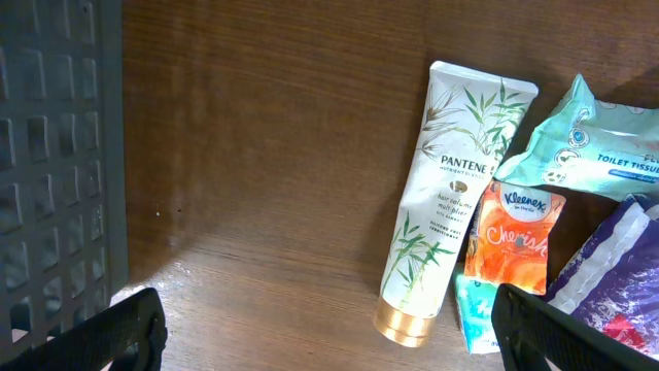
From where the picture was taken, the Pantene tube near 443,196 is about 24.1 centimetres away.
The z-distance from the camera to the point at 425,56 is 25.1 centimetres.
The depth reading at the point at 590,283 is 23.4 centimetres.
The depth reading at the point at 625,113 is 23.0 centimetres.
